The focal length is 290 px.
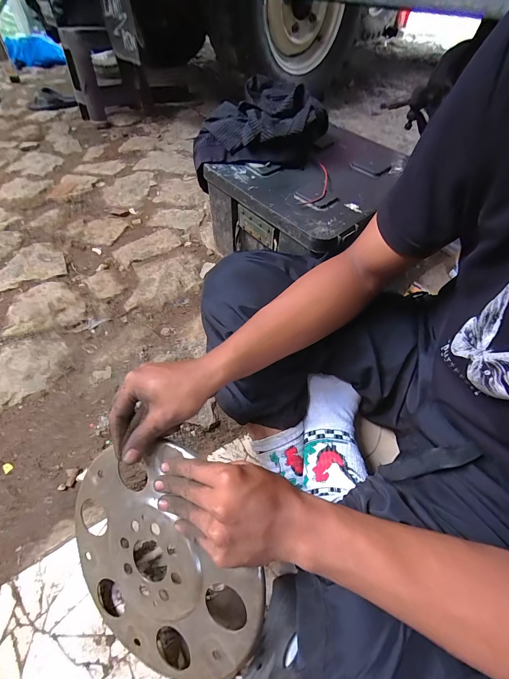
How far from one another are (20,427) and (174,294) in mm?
400

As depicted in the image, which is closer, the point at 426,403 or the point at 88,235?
the point at 426,403

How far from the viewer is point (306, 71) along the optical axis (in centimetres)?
131.0

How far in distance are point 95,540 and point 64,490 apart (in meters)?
0.127

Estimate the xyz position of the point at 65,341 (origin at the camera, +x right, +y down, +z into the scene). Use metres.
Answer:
(-0.401, 0.004, 0.617)

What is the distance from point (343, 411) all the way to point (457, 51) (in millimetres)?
937

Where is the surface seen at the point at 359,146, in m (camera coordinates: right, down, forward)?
(0.244, -0.448, 0.677)

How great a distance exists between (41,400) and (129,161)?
39.86 inches

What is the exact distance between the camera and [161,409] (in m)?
0.306

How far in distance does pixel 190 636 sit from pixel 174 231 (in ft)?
2.840

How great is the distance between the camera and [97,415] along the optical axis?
0.530m

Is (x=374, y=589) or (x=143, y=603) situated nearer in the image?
(x=374, y=589)

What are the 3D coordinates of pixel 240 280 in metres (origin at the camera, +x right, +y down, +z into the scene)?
(-0.021, -0.089, 0.437)

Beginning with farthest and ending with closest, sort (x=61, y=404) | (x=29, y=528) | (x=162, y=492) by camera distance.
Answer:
1. (x=61, y=404)
2. (x=29, y=528)
3. (x=162, y=492)

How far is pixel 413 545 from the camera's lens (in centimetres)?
24.9

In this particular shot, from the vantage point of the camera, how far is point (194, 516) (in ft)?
0.916

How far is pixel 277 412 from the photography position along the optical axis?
0.399 meters

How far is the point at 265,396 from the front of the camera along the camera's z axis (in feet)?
1.370

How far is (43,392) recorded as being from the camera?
54.6cm

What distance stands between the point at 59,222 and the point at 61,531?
0.846 meters

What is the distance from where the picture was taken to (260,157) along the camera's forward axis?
0.599 meters

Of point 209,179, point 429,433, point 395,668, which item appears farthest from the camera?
point 209,179

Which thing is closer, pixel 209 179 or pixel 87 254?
pixel 209 179
